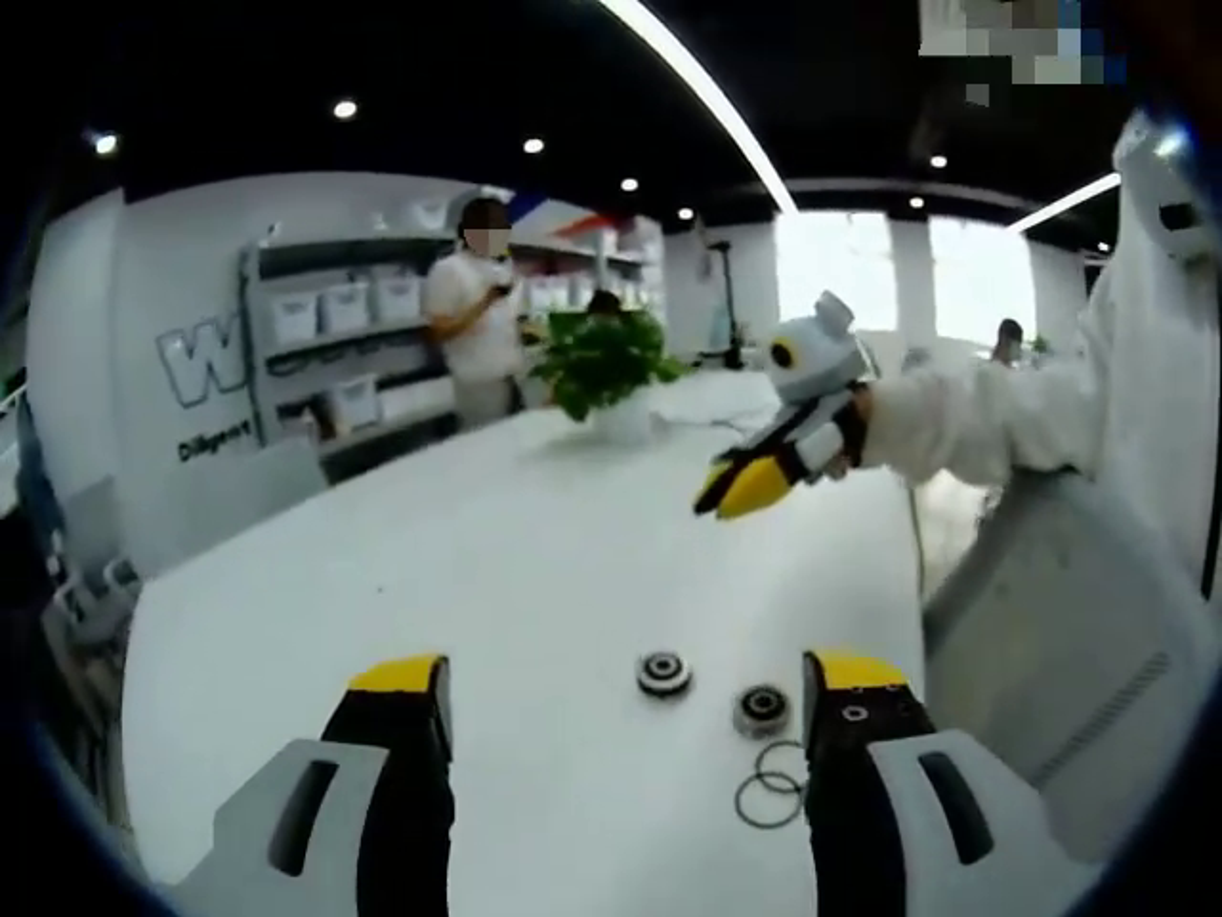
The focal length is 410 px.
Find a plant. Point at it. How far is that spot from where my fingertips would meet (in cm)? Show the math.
Where the fingertips would meet: at (632, 659), depth ≈ 11.6 cm
Plant: at (600, 358), depth ≈ 83.6 cm
Ahead = object depth − fingertip depth = 83.6 − 11.6 = 72.0 cm
Right of the fingertips ≈ -4.8 cm
Down from the fingertips ≈ -29.3 cm
Distance = √(ahead² + right² + down²) = √(72.0² + (-4.8)² + (-29.3)²) = 77.9 cm
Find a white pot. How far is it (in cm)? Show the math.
Pixel: (625, 425)
Edge pixels: (599, 436), (651, 411)
Size in the image = √((651 − 599)² + (436 − 411)²) = 58 px
Physical size ≈ 13.3 cm
Depth = focal length × physical size / size in the image = 410 × 13.3 / 58 = 94.0 cm
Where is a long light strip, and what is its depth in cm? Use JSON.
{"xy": [739, 138], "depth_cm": 230.6}
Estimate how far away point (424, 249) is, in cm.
211.0
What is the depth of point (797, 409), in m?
0.304
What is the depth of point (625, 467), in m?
0.788
